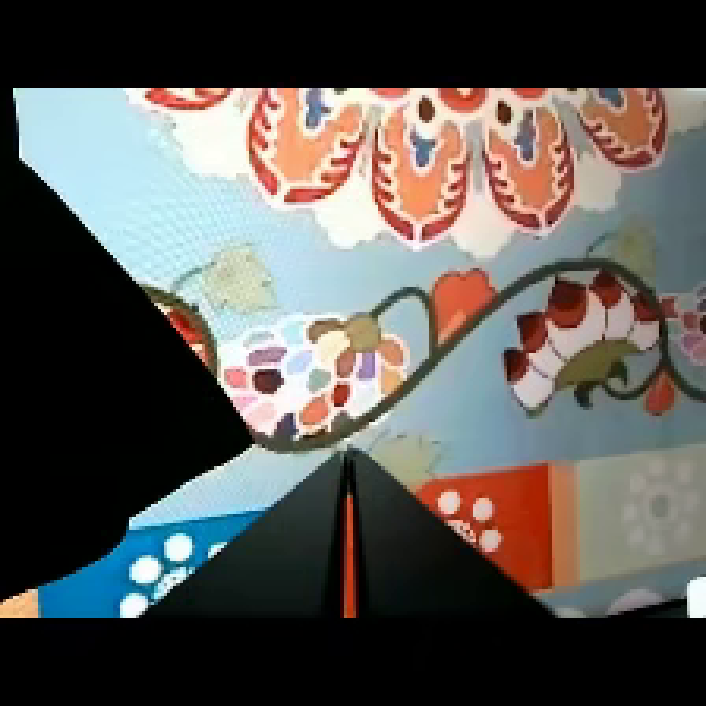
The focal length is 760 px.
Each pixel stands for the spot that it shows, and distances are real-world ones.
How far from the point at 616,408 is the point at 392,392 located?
148mm

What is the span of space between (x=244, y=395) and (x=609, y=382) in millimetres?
222

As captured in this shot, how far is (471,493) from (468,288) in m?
0.12

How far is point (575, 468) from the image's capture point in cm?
44.9

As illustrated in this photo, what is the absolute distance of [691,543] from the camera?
0.49 metres

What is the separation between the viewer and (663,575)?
1.577 ft

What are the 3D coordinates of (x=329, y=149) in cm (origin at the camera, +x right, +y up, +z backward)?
(0.0, 10.8, -37.9)

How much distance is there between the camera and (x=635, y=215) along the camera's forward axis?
0.44m

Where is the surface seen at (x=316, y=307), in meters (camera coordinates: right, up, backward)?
(-0.006, 0.029, -0.385)

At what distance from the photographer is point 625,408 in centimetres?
45.7

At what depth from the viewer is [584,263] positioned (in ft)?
1.43

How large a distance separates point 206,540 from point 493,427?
0.556 feet

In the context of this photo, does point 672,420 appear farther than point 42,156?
Yes

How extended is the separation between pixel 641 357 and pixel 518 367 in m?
0.09

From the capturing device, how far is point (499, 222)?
414 millimetres

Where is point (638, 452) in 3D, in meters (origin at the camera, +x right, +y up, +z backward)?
(0.189, -0.053, -0.464)

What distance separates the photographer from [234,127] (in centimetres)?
36.3

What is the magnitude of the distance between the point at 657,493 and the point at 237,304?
29.1 centimetres

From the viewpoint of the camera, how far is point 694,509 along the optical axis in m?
0.48
